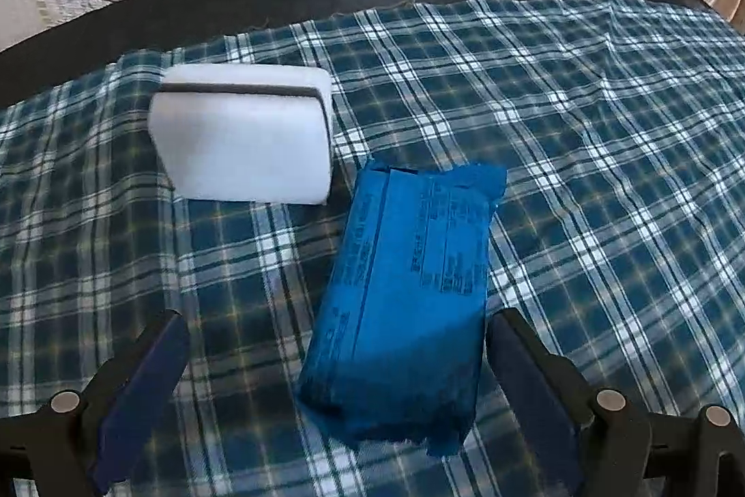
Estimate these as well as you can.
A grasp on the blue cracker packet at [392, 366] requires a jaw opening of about 1.8 inches.
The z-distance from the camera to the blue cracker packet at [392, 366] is 4.1 inches.
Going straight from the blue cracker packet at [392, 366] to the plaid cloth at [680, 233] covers 6.0 inches.
